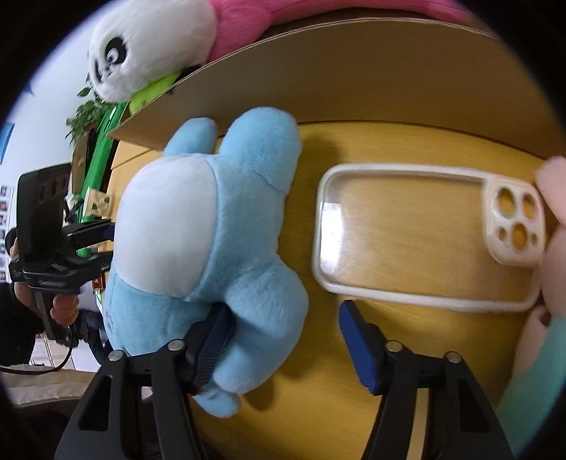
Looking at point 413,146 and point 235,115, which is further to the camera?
point 235,115

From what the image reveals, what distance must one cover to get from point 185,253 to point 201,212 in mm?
18

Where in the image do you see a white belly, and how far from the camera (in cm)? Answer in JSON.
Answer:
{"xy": [198, 240], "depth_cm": 8.5}

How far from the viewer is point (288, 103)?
0.402ft

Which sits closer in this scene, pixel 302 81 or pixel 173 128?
pixel 302 81

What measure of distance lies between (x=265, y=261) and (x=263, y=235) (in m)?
0.012

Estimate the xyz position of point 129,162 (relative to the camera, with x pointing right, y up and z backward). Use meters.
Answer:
(-0.337, 0.178, -0.358)

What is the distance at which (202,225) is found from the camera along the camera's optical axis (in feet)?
0.279

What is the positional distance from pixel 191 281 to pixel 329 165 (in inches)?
4.38

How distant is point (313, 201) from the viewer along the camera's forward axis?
0.470ft

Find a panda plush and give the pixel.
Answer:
(141, 53)

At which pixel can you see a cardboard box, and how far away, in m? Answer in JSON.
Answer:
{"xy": [353, 70], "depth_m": 0.077}

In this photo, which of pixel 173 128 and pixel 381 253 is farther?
pixel 173 128

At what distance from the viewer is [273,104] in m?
0.125

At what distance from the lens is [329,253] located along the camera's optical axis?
0.443ft

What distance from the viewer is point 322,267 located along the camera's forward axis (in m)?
0.136

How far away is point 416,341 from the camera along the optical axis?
103 millimetres

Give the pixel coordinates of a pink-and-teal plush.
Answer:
(551, 255)

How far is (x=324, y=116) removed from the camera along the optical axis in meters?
0.133

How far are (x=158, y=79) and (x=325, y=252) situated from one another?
0.765 feet

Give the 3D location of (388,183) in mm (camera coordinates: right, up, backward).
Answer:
(63, 37, -119)
